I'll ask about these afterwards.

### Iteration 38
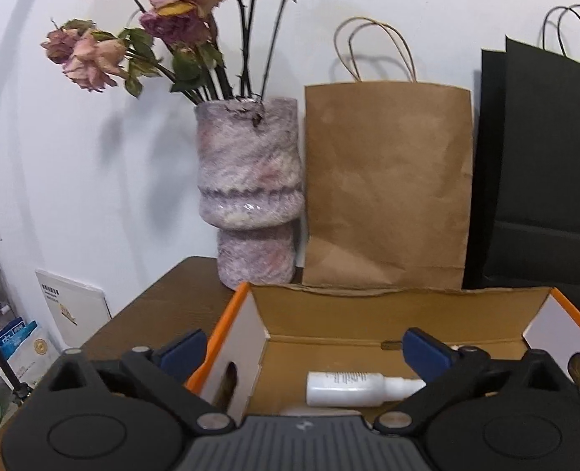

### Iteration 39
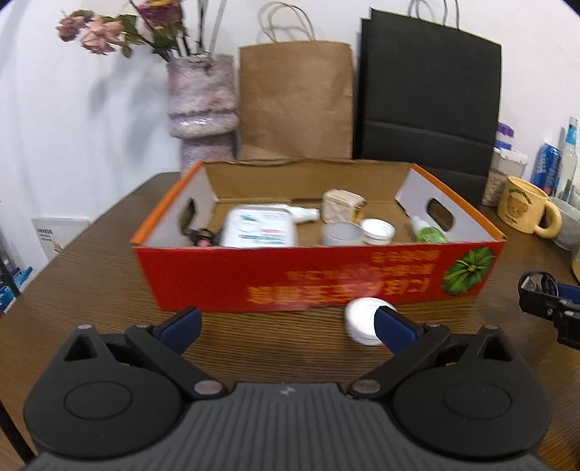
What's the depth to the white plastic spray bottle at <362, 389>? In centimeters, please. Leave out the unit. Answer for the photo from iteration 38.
21.0

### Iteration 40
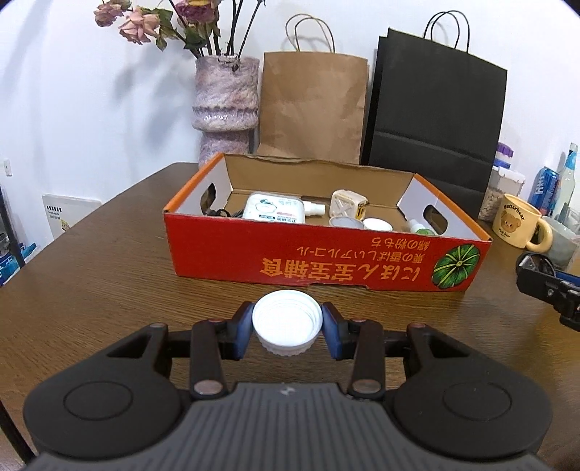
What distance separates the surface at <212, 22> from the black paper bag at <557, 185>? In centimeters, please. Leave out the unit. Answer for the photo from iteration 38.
38.3

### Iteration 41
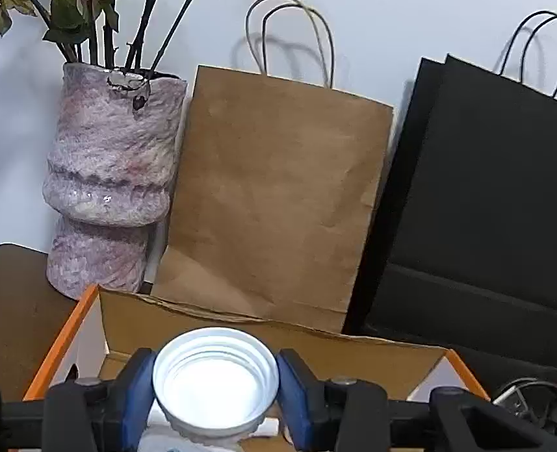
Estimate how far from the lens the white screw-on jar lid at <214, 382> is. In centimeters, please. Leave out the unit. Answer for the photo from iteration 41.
13.2
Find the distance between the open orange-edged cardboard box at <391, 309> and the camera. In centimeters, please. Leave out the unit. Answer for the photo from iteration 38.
27.5
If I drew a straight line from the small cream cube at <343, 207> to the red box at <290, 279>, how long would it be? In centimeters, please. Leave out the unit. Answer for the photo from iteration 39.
15.6
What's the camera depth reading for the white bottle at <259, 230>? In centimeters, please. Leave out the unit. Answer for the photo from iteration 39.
22.8
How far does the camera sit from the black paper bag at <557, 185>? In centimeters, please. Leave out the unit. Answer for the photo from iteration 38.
23.4
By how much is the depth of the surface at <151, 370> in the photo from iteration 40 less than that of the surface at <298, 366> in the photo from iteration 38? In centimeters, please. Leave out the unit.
20.8
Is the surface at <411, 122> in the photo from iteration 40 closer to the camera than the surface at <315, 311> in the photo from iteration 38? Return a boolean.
false
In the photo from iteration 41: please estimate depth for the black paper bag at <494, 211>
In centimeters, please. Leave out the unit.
42.8
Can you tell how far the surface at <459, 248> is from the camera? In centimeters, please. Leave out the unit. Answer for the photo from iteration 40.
22.9
